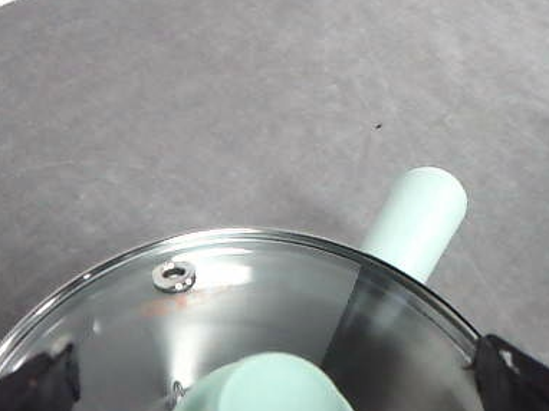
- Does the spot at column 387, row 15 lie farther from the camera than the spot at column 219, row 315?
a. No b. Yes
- b.
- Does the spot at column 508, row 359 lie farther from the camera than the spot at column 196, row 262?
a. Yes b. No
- b.
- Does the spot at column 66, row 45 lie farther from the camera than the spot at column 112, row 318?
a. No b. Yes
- b.
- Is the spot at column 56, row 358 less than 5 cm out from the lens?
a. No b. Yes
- a.
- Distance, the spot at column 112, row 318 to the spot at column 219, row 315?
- 3.2 cm
